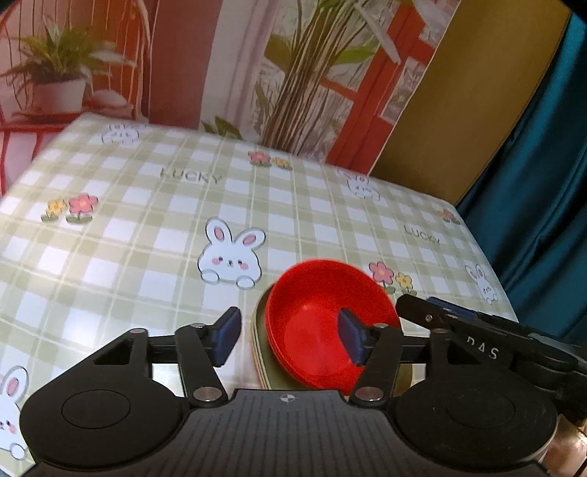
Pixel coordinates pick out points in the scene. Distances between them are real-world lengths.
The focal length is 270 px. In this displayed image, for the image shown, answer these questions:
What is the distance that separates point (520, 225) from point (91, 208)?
810mm

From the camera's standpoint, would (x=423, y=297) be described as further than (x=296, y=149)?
No

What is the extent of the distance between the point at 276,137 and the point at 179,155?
0.213 m

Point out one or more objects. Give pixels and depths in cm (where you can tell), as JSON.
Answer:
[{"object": "tablecloth", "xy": [147, 257], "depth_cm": 24.9}, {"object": "stacked plates", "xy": [262, 345]}, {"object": "red bowls", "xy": [327, 323]}]

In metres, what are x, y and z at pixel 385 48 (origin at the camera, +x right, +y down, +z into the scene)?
(0.169, -0.335, 0.374)

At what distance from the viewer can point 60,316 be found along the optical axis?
170 mm

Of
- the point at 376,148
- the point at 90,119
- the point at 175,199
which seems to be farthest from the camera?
the point at 376,148

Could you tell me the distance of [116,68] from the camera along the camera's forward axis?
35.2 cm

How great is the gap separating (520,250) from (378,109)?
1.541 ft

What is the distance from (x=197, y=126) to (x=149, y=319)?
41.8cm

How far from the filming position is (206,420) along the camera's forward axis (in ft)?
0.156

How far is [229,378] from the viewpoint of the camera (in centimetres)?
19.8

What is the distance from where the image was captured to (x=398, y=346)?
0.082m

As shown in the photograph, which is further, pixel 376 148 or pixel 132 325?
pixel 376 148

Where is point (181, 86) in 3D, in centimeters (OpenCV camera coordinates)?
(-19.8, -28.2, 42.0)

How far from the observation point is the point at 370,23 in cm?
33.8

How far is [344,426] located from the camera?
4.7cm

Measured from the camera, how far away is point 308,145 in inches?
21.27
